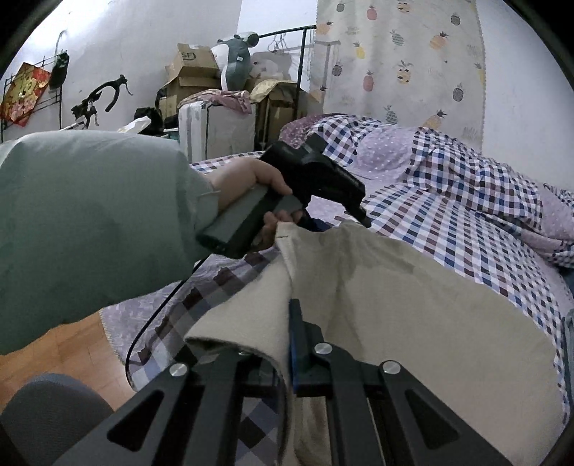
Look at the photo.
Let me check the distance from the spot at (415, 203) to the spot at (179, 137). Report lengths in mm. Answer in JSON.
Answer:
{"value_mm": 1320}
What is the depth value of the spot at (176, 107)? Report lengths in mm. Answer in JSON.
Answer:
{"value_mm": 1110}
How far away from the viewer does the spot at (354, 151) sit? Report lengths in mm. Answer in JSON.
Answer:
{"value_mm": 806}
When you look at this picture and think about how far things are from the camera, which would you say is nearer, the spot at (415, 203) or the spot at (251, 142)? Answer in JSON.
Answer:
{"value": "spot at (415, 203)"}
Find which of the spot at (179, 137) and the spot at (381, 237) lies farther from the camera. Answer in JSON.
Answer:
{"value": "spot at (179, 137)"}
What's the length of the vector from the spot at (196, 89) to the spot at (354, 151)? Report lengths in mm. Answer in JSON.
Answer:
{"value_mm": 1157}
